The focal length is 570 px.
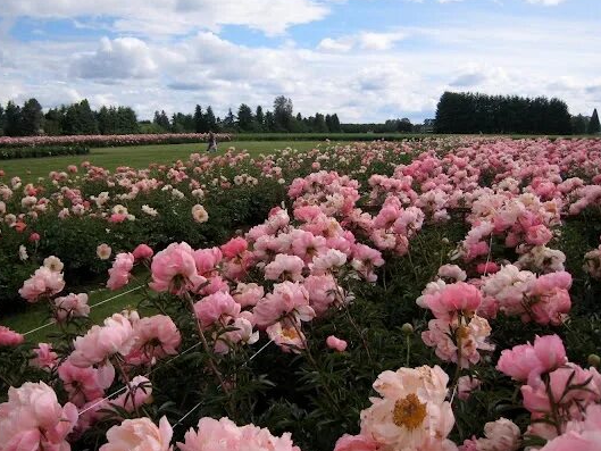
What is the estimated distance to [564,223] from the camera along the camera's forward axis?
4.50m

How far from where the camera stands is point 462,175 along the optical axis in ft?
18.6

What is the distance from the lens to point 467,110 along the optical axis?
63073mm

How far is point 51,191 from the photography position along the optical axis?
9.79 meters

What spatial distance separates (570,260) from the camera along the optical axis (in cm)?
319

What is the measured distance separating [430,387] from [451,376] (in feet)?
3.48

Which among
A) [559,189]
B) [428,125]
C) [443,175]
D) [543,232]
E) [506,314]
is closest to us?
[506,314]

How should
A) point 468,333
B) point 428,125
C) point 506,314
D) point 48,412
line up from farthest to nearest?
point 428,125
point 506,314
point 468,333
point 48,412

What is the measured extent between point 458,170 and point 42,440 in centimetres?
523

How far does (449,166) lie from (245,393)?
557cm

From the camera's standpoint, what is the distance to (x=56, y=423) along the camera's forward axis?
1.19m

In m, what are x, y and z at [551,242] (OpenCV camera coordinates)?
(1.49, 0.10, 3.45)

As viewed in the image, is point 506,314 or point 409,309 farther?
point 409,309

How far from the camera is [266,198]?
10315mm

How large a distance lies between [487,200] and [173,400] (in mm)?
2270

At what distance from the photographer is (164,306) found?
2400 mm

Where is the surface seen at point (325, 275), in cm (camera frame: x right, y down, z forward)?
(10, 21, 235)

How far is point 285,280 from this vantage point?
95.7 inches

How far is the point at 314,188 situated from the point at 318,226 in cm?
222

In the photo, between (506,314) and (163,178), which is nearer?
(506,314)

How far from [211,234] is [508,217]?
6563 mm

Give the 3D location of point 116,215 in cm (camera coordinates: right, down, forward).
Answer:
(-185, -10, 566)

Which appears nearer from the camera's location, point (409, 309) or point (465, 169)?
point (409, 309)
